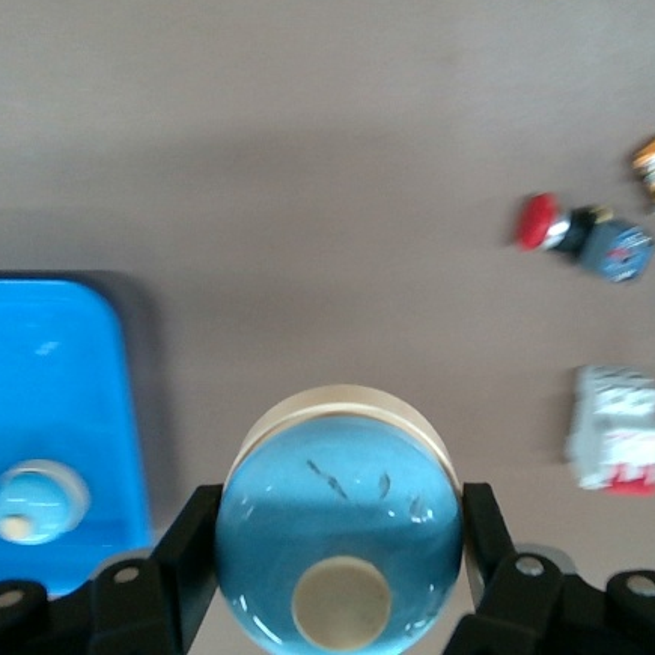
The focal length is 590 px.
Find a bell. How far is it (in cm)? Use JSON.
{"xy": [338, 541], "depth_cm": 11.9}
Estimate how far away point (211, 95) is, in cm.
37.1
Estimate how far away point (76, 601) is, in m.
0.111
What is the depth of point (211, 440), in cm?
45.0
